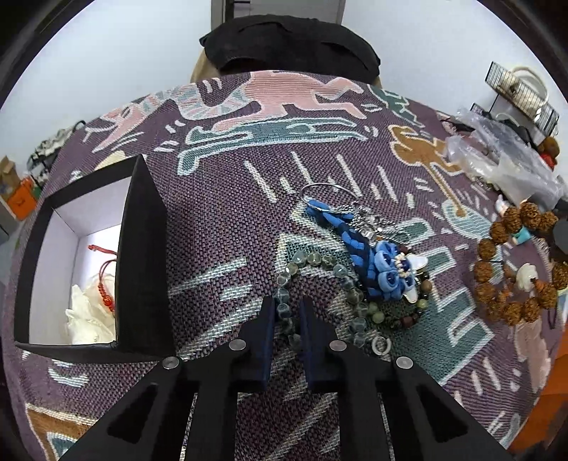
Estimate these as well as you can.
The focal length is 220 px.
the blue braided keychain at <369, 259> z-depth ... 5.0 inches
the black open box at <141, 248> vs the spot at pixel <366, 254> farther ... The spot at pixel <366, 254>
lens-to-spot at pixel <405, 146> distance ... 9.8 inches
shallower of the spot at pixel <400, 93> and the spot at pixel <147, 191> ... The spot at pixel <147, 191>
